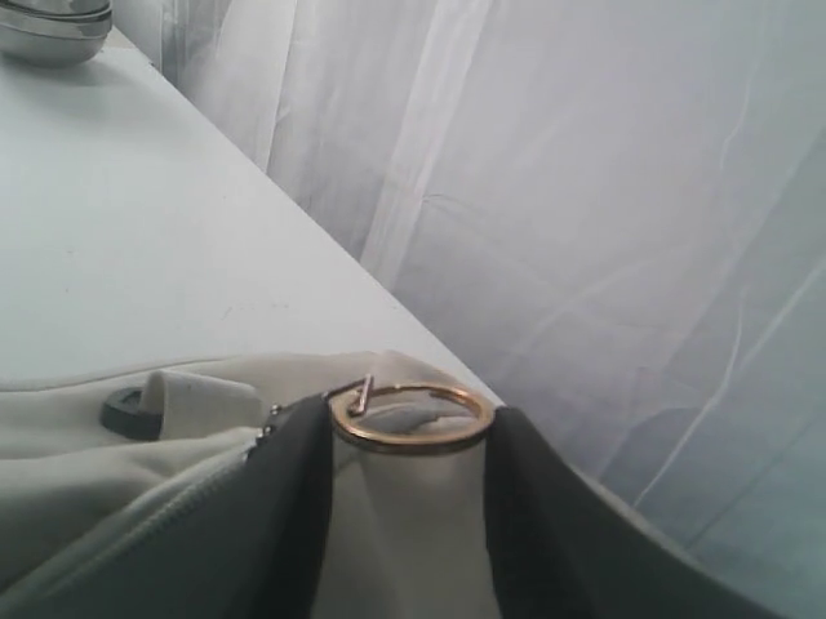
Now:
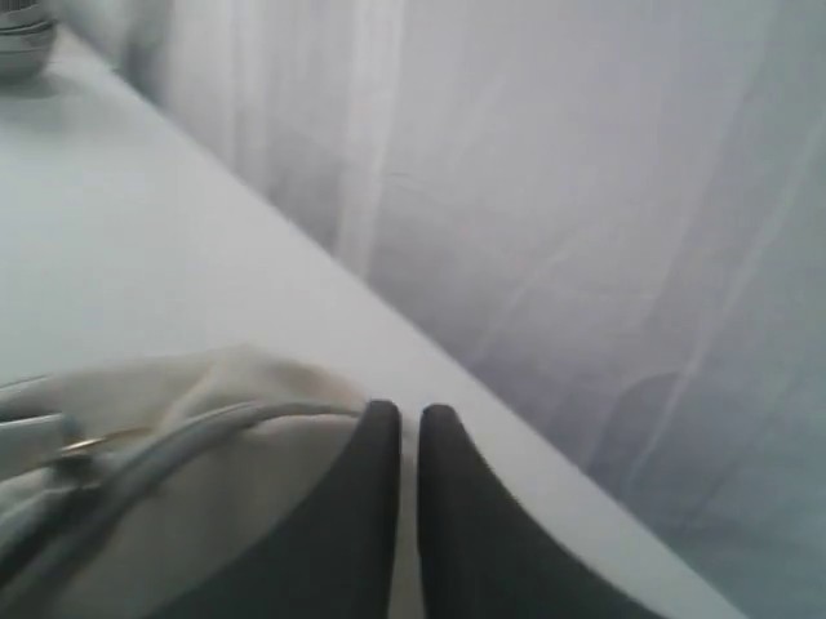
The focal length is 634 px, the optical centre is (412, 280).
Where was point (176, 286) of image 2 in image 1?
[227, 282]
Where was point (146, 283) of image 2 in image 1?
[199, 276]
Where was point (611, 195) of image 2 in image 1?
[652, 239]
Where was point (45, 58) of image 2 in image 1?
[97, 48]
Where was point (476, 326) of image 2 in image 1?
[501, 347]
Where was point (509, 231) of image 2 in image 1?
[546, 261]
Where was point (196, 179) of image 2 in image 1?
[239, 180]
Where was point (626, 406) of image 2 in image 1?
[642, 435]
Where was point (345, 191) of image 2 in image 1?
[382, 206]
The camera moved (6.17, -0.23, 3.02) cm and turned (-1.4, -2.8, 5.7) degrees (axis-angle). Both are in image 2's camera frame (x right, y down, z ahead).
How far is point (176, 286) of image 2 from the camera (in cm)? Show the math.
In image 1: (227, 282)
Lens distortion: small
With the camera's turn undone = (227, 282) rotated by (1.4, 2.8, -5.7) degrees = (260, 283)
Shift in x = 260 - 176 = 84 px
Pixels from centre = 260 - 412 = -152 px
Depth = (focal length * move right - pixels from centre * move ahead) / shift = (634 * 6.17 - (-152) * 3.02) / 84 = (3911.78 - (-459.04)) / 84 = 4370.82 / 84 = 52.0 cm
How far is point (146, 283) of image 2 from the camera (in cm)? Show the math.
In image 1: (199, 276)
Lens distortion: small
With the camera's turn undone = (199, 276) rotated by (1.4, 2.8, -5.7) degrees = (233, 280)
Shift in x = 233 - 146 = 87 px
Pixels from centre = 233 - 412 = -179 px
Depth = (focal length * move right - pixels from centre * move ahead) / shift = (634 * 6.17 - (-179) * 3.02) / 87 = (3911.78 - (-540.58)) / 87 = 4452.36 / 87 = 51.2 cm
